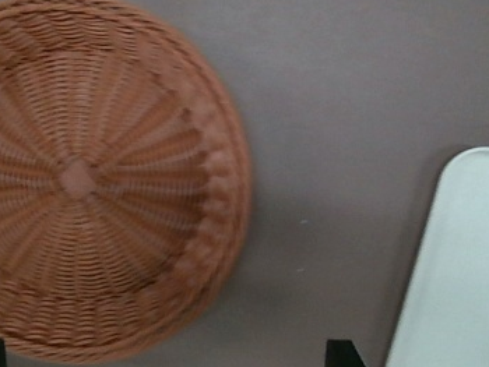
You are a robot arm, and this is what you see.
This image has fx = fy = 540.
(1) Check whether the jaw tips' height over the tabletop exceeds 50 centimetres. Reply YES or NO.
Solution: NO
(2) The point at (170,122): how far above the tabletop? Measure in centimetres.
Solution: 1.5 centimetres
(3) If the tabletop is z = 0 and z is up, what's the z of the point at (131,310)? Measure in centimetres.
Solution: 3.4 centimetres
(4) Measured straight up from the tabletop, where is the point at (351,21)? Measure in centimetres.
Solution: 0.0 centimetres
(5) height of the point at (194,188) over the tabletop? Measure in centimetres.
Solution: 1.7 centimetres
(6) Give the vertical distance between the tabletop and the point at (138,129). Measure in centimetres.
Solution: 1.5 centimetres
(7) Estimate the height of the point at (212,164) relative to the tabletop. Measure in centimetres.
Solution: 2.6 centimetres
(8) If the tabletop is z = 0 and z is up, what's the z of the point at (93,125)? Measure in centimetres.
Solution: 1.5 centimetres
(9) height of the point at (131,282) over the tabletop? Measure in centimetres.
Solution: 1.8 centimetres
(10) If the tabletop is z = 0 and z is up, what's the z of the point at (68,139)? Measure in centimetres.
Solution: 1.5 centimetres
